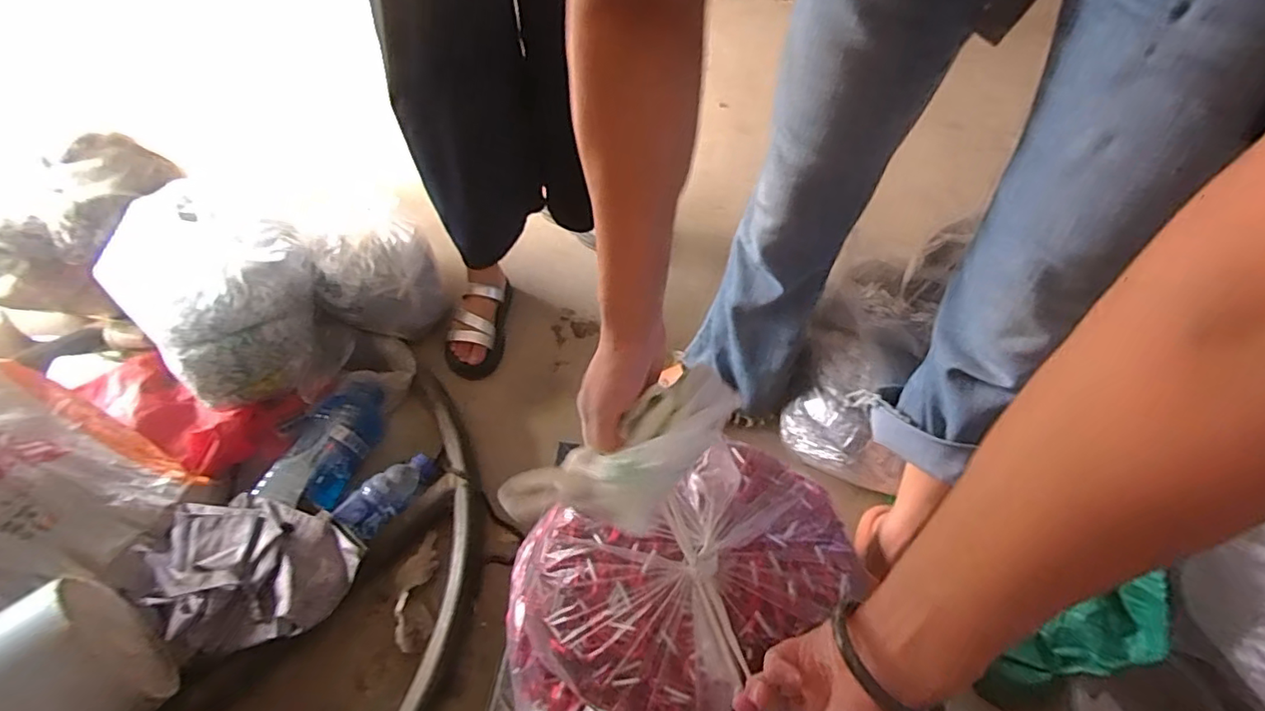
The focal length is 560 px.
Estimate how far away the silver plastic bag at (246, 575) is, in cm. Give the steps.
Endpoints: (134, 556), (362, 556)
Physical size ≈ 29.8 cm
Size in the image = 362 − 134 = 228 px
Distance from the camera = focal length × physical size ÷ size in the image = 560 × 29.8 ÷ 228 = 73.2 cm
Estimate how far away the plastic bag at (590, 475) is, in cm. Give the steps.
Endpoints: (523, 530), (735, 393)
Physical size ≈ 19.3 cm
Size in the image = √((735 − 523)² + (530 − 393)²) = 252 px
Distance from the camera = focal length × physical size ÷ size in the image = 560 × 19.3 ÷ 252 = 42.9 cm
